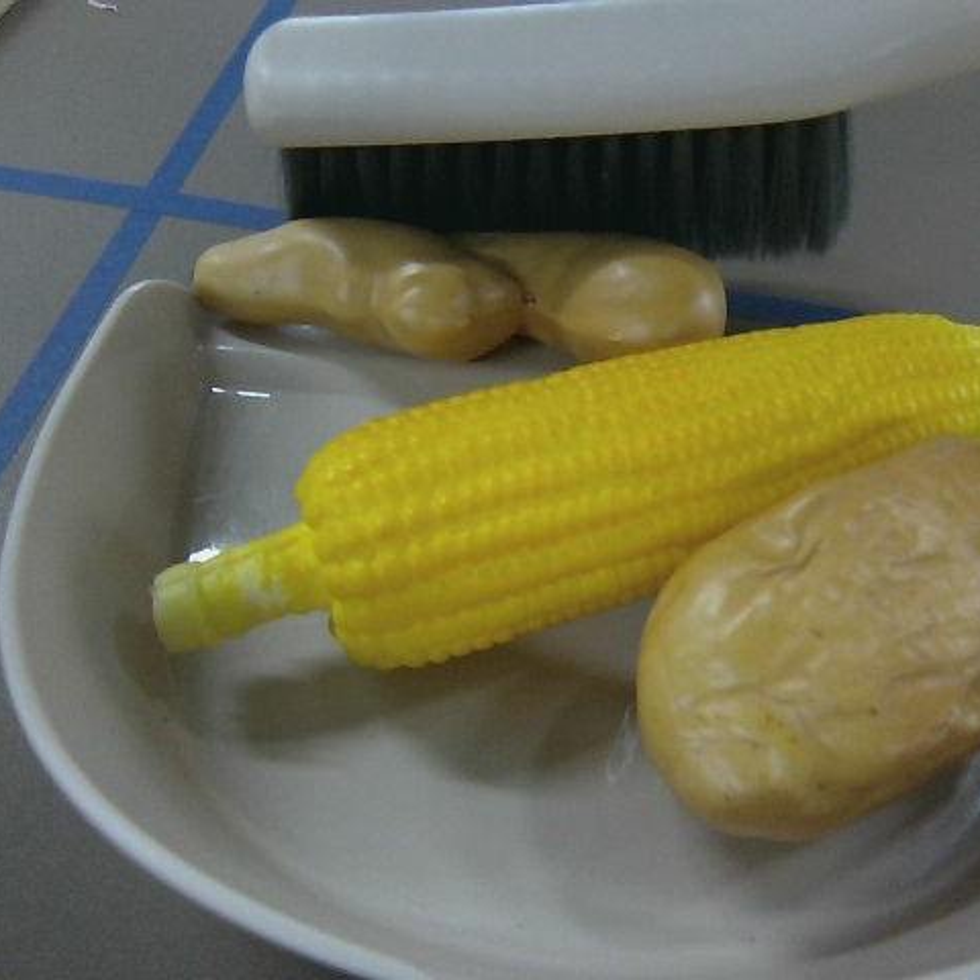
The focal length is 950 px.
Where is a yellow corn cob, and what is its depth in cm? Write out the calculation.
Position in the image: (491, 515)
Edges: (580, 366), (648, 593)
Span in the image = sqrt((648 - 580)^2 + (593 - 366)^2) = 237 px
Real span: about 4.7 cm
Depth = focal length * real span / span in the image = 950 * 4.7 / 237 = 18.8 cm
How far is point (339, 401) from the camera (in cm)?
24.2
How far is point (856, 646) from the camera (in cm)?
15.4
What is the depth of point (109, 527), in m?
0.21
